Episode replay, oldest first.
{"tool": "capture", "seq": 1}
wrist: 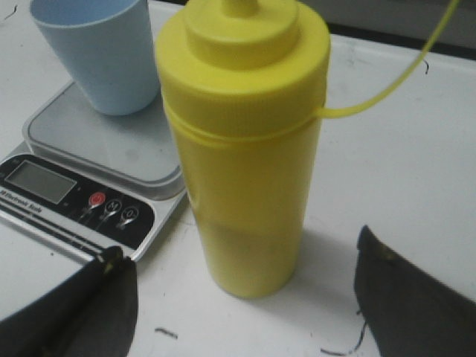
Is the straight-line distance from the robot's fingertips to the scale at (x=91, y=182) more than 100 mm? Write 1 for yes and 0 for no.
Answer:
1
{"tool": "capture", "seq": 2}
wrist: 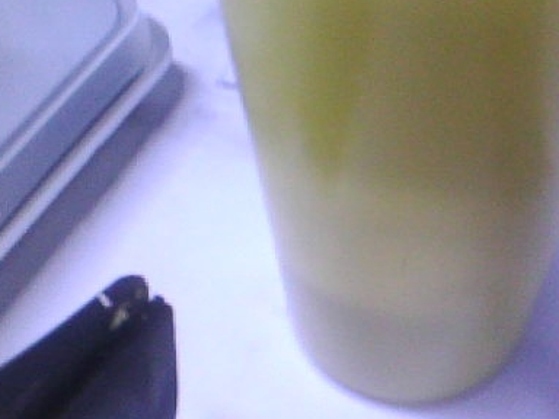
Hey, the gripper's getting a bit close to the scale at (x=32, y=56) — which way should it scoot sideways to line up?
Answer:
left
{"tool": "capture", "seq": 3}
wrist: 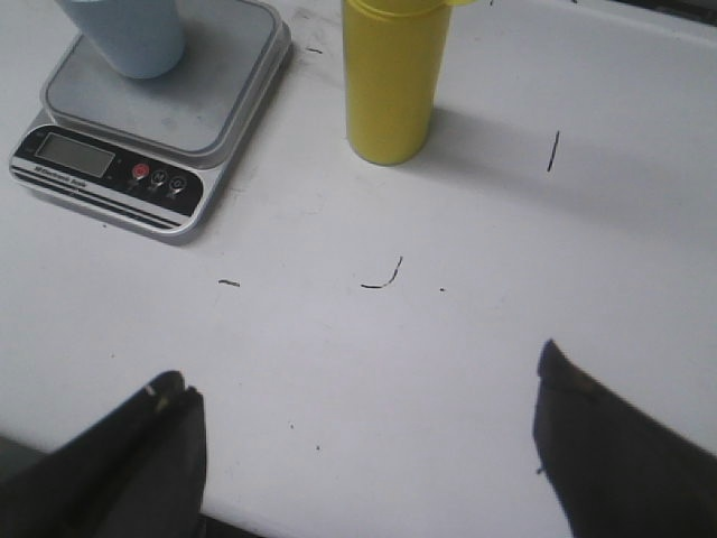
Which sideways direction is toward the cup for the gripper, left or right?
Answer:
left
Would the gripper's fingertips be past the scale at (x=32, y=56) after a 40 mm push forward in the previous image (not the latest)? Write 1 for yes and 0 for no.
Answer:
0
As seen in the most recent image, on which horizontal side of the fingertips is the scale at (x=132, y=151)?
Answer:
left
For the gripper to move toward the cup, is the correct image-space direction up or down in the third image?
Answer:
up
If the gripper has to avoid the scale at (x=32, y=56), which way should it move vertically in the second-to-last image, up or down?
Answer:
down
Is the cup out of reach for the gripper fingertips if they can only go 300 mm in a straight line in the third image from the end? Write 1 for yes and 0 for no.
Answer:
0
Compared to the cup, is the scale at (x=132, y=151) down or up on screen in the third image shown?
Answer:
down
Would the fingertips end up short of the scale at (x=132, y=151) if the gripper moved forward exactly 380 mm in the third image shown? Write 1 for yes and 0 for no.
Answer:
0
